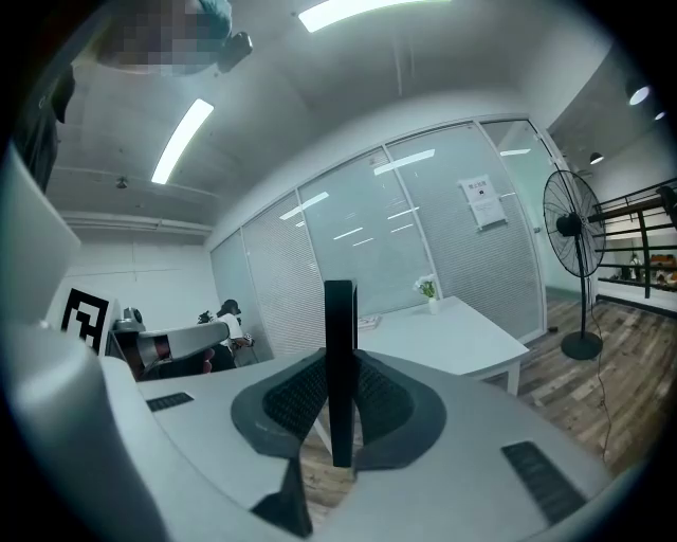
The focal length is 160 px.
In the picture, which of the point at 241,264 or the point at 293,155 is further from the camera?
the point at 241,264

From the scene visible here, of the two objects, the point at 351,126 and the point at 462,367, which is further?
the point at 351,126

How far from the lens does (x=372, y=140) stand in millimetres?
1408

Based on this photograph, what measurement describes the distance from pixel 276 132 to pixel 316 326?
8.823ft

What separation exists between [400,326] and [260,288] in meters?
1.79

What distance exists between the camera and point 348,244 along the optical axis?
1.56m

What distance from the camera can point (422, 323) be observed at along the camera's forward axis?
0.92 meters

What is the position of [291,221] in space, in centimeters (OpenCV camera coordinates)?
(-57.8, -58.9, 178.8)

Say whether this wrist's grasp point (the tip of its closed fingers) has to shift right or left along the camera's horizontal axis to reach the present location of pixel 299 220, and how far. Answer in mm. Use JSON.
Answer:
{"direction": "left", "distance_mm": 457}

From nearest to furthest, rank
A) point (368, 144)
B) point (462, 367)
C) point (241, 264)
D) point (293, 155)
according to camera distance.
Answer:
point (462, 367), point (368, 144), point (293, 155), point (241, 264)

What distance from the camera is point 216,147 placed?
1.67 meters

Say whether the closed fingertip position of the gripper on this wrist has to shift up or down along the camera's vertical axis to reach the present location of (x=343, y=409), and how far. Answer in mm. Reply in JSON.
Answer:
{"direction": "down", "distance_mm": 48}

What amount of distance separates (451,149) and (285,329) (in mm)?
2724

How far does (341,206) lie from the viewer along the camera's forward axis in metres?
1.57

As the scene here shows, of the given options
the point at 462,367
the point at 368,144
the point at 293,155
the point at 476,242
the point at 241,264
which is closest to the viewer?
the point at 462,367

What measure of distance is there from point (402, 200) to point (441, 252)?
1.934ft

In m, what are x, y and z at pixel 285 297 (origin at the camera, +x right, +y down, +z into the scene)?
(-0.674, 0.318, 1.867)

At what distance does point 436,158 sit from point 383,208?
74.0 cm

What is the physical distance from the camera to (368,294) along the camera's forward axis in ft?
4.98

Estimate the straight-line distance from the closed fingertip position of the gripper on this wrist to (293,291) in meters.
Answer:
1.80

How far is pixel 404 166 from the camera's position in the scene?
1323 mm

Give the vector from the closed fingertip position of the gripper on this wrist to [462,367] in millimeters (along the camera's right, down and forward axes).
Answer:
(426, 276, 312)

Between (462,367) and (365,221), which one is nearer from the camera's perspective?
(462,367)

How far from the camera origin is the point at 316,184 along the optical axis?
5.448 feet

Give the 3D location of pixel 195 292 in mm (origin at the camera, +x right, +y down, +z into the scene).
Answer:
(-2496, 358, 2174)

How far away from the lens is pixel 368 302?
151.8cm

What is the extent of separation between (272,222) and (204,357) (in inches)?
79.34
